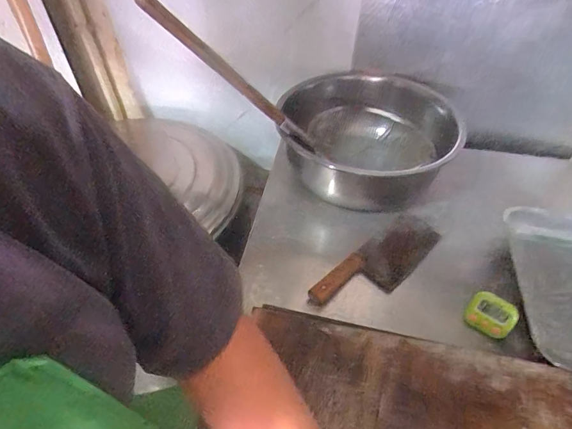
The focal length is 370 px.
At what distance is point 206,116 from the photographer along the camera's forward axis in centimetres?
105.4

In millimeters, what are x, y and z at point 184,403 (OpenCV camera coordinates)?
(-90, 166, 325)

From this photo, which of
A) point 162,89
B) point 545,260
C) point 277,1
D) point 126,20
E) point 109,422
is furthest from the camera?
point 162,89

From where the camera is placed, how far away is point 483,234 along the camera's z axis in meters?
0.709

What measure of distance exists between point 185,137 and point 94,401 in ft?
2.754

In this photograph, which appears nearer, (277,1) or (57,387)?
(57,387)

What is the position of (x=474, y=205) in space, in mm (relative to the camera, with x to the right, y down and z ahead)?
(380, -17, 744)

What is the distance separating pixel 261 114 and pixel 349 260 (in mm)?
479

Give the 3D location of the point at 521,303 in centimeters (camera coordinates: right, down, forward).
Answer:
(36.5, 13.9, 57.4)

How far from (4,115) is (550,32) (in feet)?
2.884

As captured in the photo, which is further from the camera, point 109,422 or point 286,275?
point 286,275

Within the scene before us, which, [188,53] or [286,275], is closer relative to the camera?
[286,275]

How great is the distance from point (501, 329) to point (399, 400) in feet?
0.666

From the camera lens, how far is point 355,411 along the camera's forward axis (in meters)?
0.468

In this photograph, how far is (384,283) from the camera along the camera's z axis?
636 millimetres

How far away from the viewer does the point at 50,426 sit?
0.170 m

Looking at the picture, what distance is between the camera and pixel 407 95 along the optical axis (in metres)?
0.856

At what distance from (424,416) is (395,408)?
0.117 ft

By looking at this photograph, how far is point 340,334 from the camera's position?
0.532 m

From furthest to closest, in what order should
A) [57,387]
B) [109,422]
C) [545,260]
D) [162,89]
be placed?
1. [162,89]
2. [545,260]
3. [109,422]
4. [57,387]

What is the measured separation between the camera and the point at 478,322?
56.8 cm

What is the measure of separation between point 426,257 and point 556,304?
0.213m

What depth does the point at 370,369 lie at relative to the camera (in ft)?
1.653
